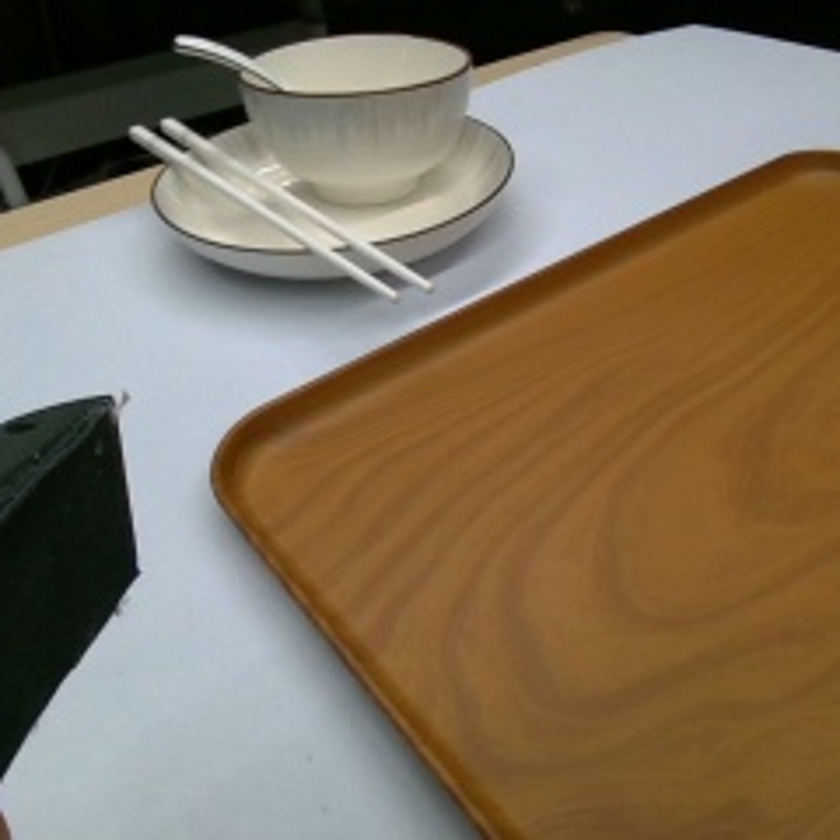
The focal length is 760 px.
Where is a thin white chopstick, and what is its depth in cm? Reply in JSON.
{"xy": [183, 134], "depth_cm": 42.0}
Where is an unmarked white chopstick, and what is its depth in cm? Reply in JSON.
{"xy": [215, 180], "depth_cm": 36.3}
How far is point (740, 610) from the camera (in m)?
0.210
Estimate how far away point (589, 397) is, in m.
0.281
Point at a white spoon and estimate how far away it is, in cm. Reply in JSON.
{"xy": [197, 47], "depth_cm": 36.7}
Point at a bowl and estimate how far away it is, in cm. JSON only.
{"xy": [362, 124], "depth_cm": 34.4}
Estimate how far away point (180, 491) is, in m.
0.256
